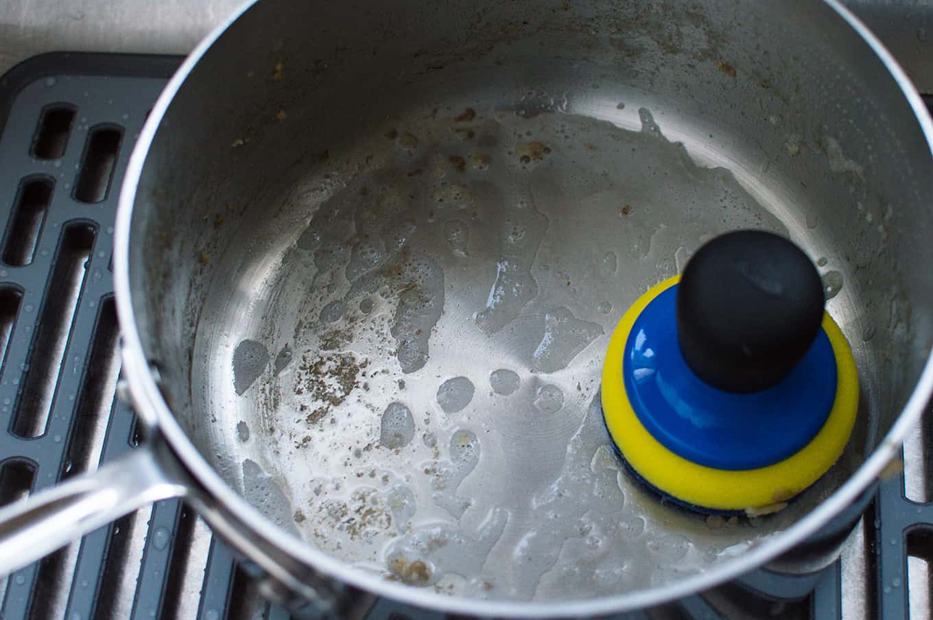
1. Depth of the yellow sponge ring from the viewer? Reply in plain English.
The yellow sponge ring sits 41.5 cm from the camera.
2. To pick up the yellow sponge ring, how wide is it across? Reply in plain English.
The width across the yellow sponge ring works out to 7.3 cm.
